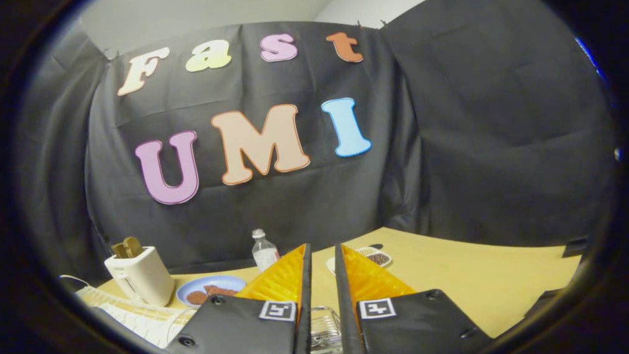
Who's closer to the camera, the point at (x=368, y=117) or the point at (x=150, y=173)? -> The point at (x=150, y=173)
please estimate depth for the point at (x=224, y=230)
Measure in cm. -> 75 centimetres
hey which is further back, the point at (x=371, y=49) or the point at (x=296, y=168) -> The point at (x=371, y=49)
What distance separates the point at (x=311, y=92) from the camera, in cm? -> 87 centimetres
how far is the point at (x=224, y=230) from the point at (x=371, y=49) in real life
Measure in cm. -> 140 centimetres
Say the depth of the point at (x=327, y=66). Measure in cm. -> 91 centimetres
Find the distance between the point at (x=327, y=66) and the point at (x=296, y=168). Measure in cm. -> 63 centimetres
